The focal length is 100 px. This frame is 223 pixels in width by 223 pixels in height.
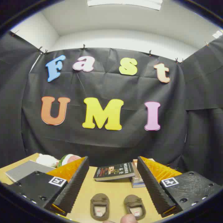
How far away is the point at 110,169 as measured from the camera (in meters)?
0.583

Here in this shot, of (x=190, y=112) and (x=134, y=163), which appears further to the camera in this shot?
(x=190, y=112)

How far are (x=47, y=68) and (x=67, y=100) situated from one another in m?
0.637

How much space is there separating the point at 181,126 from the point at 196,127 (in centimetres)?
18.0

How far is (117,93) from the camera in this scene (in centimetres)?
91.5

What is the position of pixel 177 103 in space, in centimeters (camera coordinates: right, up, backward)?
(70.2, 10.5, -89.5)

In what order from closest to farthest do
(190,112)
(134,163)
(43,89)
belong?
(134,163) < (190,112) < (43,89)

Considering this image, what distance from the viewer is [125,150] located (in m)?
0.839

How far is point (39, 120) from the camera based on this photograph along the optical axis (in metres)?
0.852

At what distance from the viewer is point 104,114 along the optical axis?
889mm

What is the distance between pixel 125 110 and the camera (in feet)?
2.953

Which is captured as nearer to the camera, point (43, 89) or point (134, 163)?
point (134, 163)

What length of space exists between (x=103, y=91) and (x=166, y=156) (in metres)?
0.985

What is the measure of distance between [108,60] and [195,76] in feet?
3.284

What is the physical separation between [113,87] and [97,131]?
1.588ft

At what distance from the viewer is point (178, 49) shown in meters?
1.000

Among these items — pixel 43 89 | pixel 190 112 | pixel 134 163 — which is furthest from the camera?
pixel 43 89

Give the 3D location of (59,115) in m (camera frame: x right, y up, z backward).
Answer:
(-0.510, -0.045, -0.887)

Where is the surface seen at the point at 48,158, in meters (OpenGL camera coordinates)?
(-0.475, -0.396, -0.543)

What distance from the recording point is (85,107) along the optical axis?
90.1cm

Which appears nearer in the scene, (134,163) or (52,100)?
(134,163)

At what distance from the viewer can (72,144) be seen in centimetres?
83.4

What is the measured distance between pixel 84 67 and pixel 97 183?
1.171m
